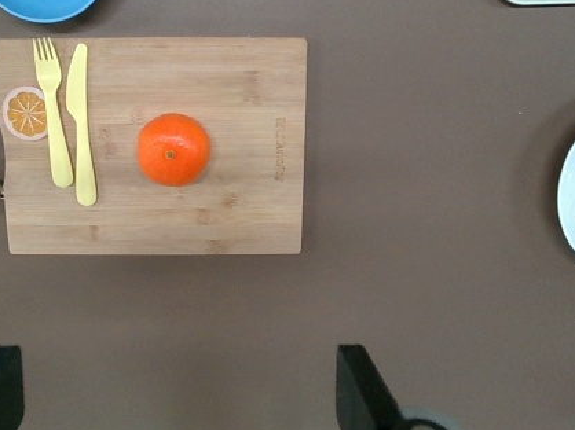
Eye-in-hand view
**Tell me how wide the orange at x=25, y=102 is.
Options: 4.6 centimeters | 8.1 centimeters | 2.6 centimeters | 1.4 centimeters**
4.6 centimeters

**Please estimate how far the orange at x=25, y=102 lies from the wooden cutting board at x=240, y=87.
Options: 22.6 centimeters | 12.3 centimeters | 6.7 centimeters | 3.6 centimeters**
22.6 centimeters

